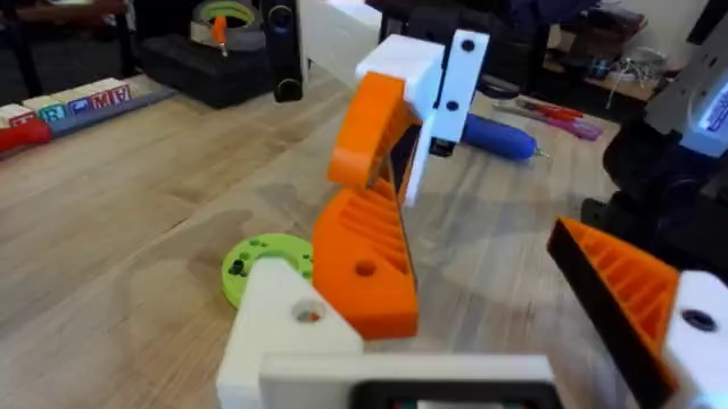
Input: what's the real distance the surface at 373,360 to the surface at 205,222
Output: It's about 364 mm.
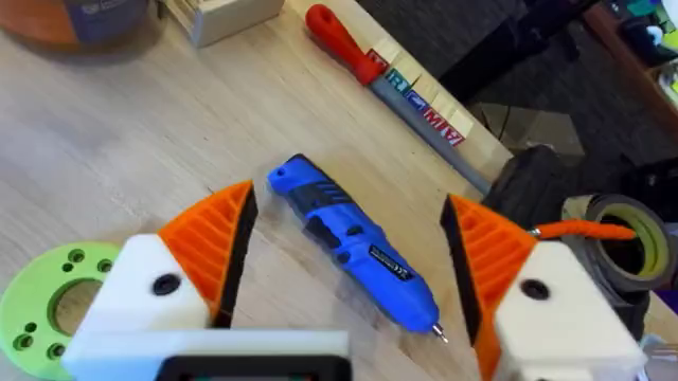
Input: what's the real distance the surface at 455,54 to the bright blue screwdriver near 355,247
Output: It's about 1965 mm.
